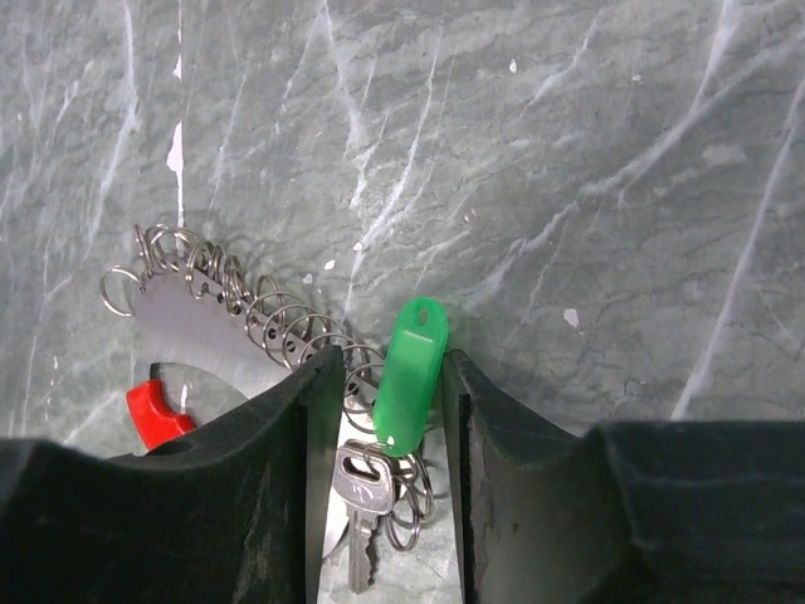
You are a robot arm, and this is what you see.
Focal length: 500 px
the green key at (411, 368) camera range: 14.4 cm
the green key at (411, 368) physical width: 1.6 cm
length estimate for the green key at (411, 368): 4.8 cm
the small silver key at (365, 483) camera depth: 16.1 cm
